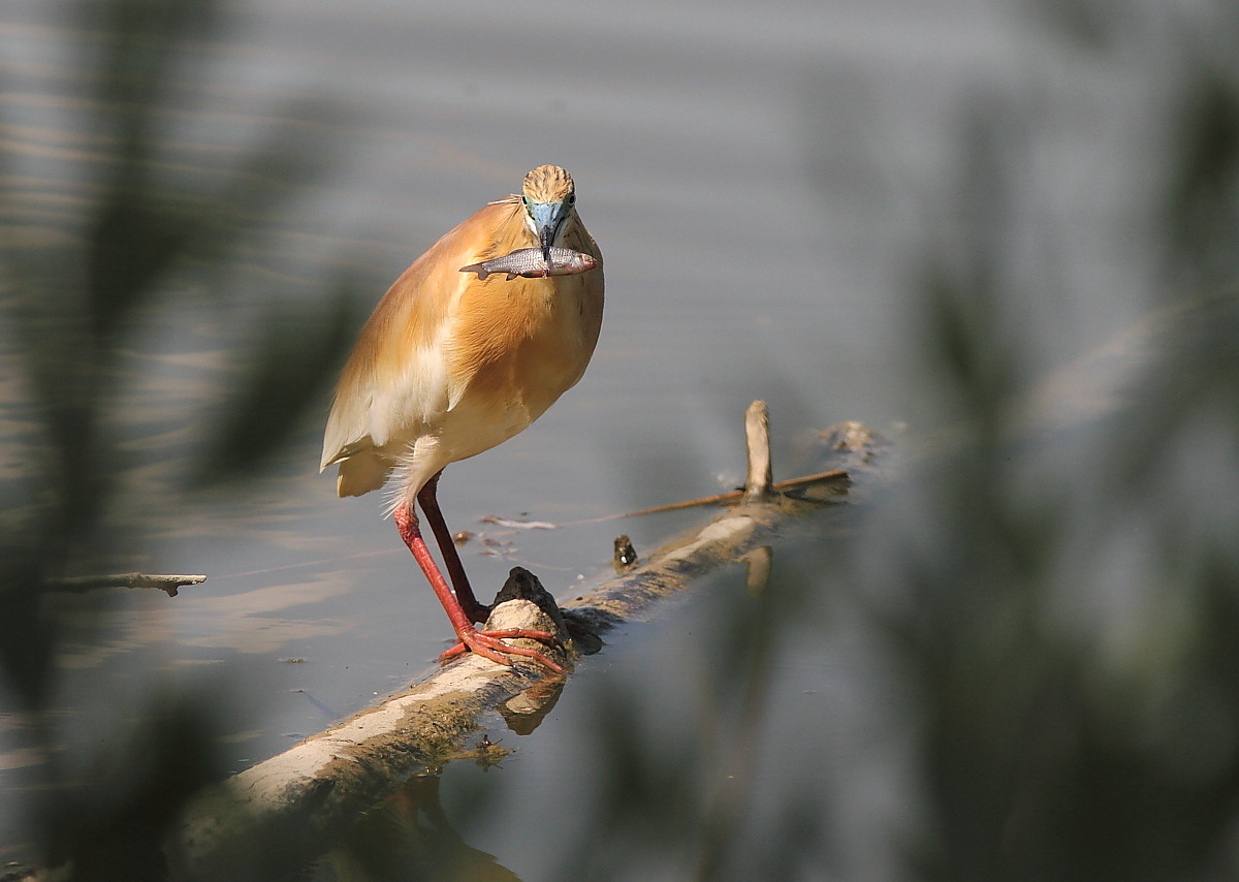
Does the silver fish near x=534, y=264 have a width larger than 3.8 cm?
no

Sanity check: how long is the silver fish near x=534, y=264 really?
~8 cm

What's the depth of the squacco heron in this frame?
~141 cm

